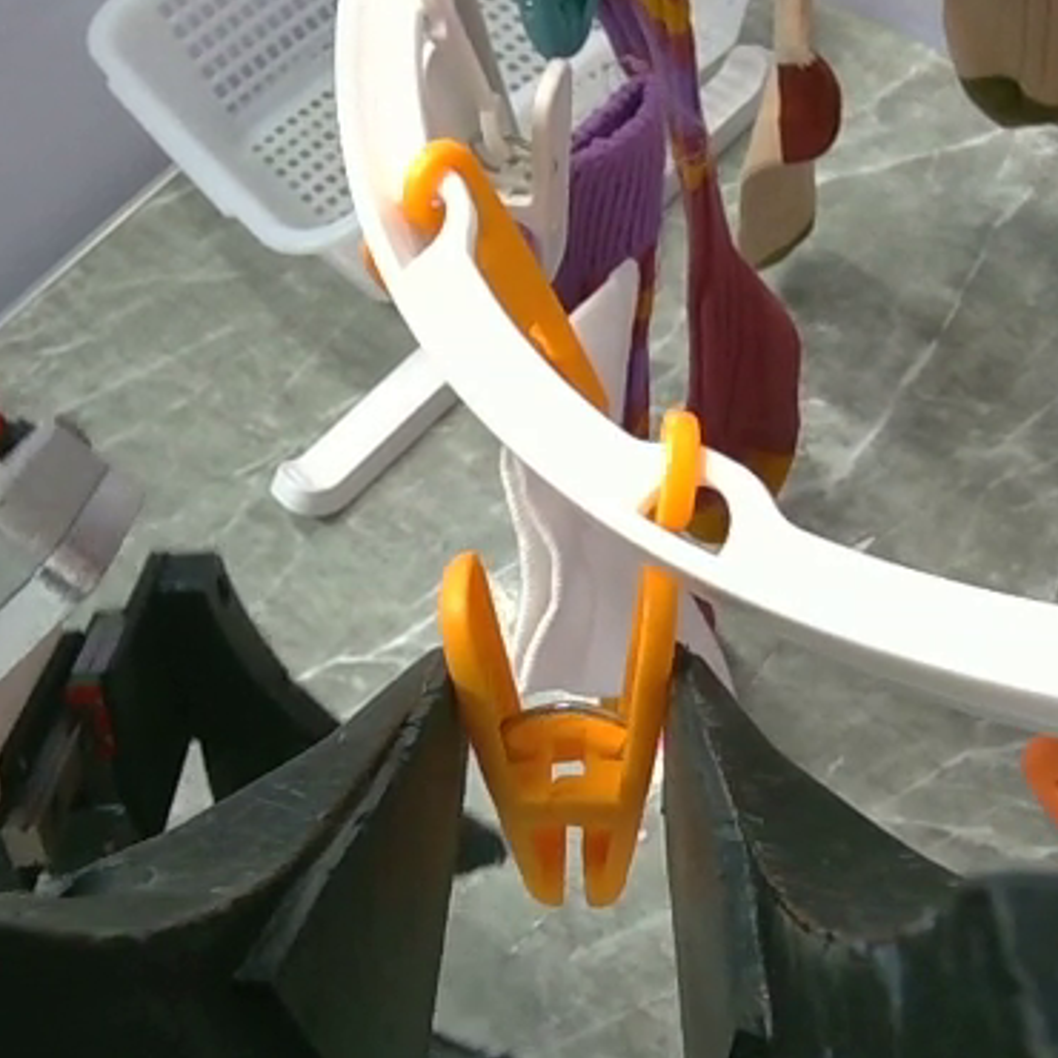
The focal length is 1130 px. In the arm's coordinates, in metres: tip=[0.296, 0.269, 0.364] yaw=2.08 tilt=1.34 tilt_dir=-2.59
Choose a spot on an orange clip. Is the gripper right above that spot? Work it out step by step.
Orange clip: pixel (567, 767)
Going straight down, the gripper lands at: (763, 963)
Gap right in the image ≈ 0.002 m
Gap up in the image ≈ -0.013 m (as if seen from straight overhead; perspective puts the point's pixel above the landing spot)
Image right, in the arm's axes = (cos(yaw), sin(yaw)) = (cos(2.08), sin(2.08)) = (-0.487, 0.873)
Image up, in the arm's axes = (-sin(yaw), cos(yaw)) = (-0.873, -0.487)
Move = gap right * image right + gap up * image up = 0.002 * (-0.487, 0.873) + (-0.013) * (-0.873, -0.487) = (0.010, 0.008) m
New position = tip + move = (0.296, 0.269) + (0.010, 0.008) = (0.306, 0.277) m
Distance to move = sqrt(0.010^2 + 0.008^2) = 0.013 m
Lined up (within 0.02 m)? 0.013 < 0.02, so yes
